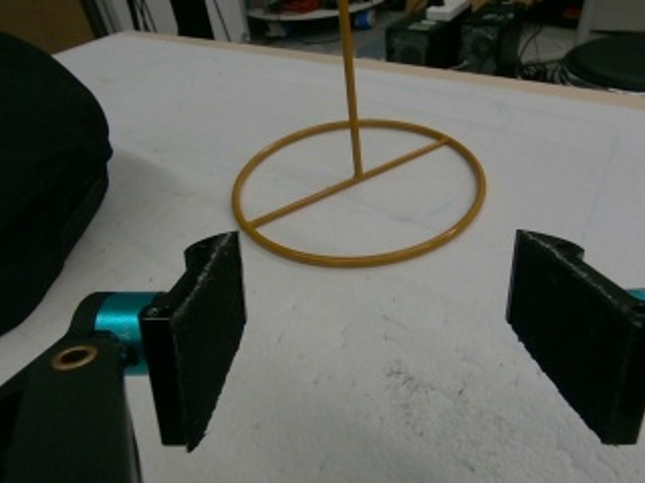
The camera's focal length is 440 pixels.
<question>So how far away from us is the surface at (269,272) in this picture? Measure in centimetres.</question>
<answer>approx. 23.5 cm</answer>
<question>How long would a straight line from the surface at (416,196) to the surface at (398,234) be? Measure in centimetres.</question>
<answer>approx. 3.9 cm</answer>
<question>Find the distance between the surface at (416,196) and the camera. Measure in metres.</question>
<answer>approx. 0.273 m</answer>
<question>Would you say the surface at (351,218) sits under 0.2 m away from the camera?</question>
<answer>no</answer>
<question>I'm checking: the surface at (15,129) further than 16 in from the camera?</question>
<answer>no</answer>
